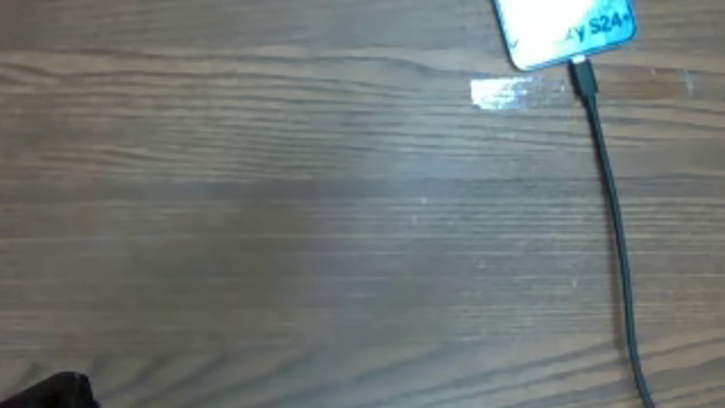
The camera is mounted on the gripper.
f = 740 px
What's the z-distance of the spot at pixel (46, 30) from the camera?
(A) 203 mm
(B) 403 mm
(C) 798 mm
(D) 1582 mm
(B)
Depth estimate for the spot at pixel (325, 107), please.
(A) 261 mm
(B) 630 mm
(C) 406 mm
(C)
What's the camera's distance to the spot at pixel (100, 304)?
(A) 409 mm
(B) 197 mm
(C) 95 mm
(A)
